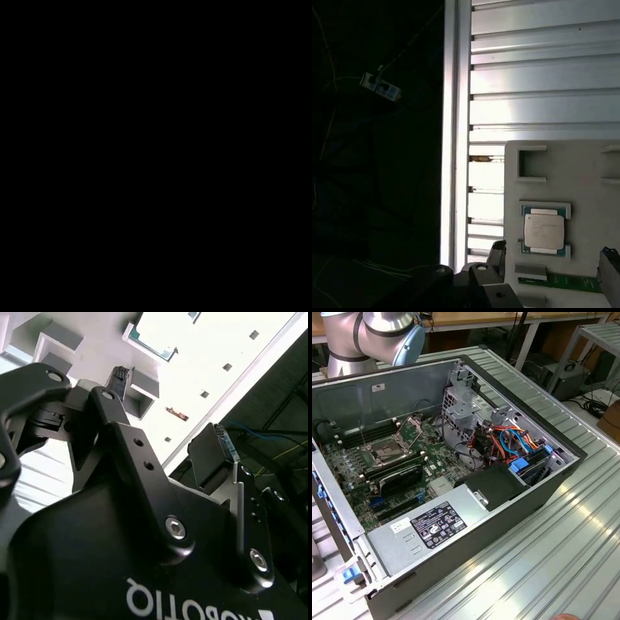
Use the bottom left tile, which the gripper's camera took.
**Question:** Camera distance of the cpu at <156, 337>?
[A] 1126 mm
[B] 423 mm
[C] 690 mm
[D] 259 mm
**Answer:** [D]

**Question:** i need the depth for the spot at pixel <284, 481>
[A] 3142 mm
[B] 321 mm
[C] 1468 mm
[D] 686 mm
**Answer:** [C]

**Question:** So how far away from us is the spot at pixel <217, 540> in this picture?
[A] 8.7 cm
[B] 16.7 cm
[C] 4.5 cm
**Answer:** [A]

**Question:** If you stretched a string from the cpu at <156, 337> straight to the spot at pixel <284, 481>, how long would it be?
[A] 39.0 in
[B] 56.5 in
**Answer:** [B]

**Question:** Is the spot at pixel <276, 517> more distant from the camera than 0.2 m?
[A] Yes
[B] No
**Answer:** [B]

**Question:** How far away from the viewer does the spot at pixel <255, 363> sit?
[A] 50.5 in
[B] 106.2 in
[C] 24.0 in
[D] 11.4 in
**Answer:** [D]

